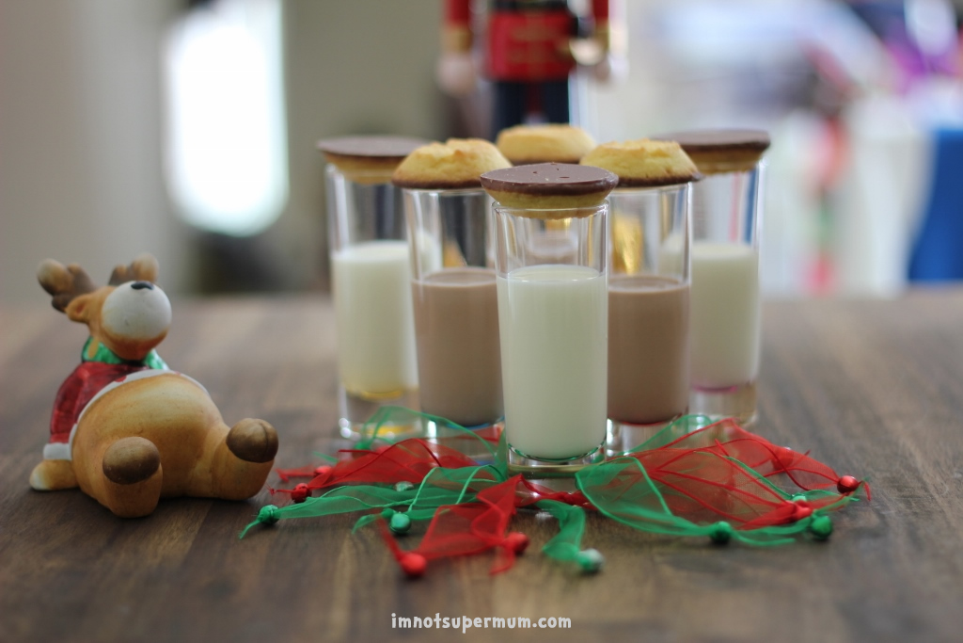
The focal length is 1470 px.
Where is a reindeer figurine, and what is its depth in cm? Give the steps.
Pixel: (139, 405)
Edge pixels: (53, 260), (194, 495)
Size in the image = sqrt((194 - 53)**2 + (495 - 260)**2) = 274 px
True size ~ 11.4 cm
Distance from the camera = focal length * true size / size in the image = 1470 * 11.4 / 274 = 61.2 cm
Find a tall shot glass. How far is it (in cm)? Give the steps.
Pixel: (551, 313)
Edge pixels: (548, 166), (557, 475)
Size in the image = sqrt((557 - 548)**2 + (475 - 166)**2) = 309 px
True size ~ 12.5 cm
Distance from the camera = focal length * true size / size in the image = 1470 * 12.5 / 309 = 59.5 cm
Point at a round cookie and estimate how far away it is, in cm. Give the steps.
Pixel: (550, 187)
Edge pixels: (482, 186), (617, 184)
Size in the image = sqrt((617 - 482)**2 + (186 - 184)**2) = 135 px
True size ~ 5.2 cm
Distance from the camera = focal length * true size / size in the image = 1470 * 5.2 / 135 = 56.6 cm
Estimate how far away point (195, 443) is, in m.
0.611
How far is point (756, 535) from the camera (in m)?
0.575
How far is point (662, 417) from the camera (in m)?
0.648
